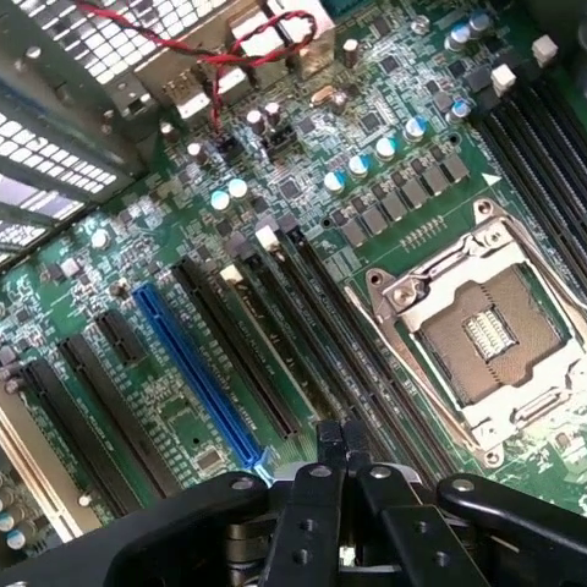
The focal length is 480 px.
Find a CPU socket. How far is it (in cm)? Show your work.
Location: (488, 330)
Endpoints: (443, 251), (543, 418)
Apparent size = √((543 − 443)² + (418 − 251)²) = 195 px
Real size ≈ 8.3 cm
Distance = focal length × real size / apparent size = 480 × 8.3 / 195 = 20.4 cm
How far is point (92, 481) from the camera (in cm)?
20.8
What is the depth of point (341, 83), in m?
0.211
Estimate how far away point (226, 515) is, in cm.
9.4
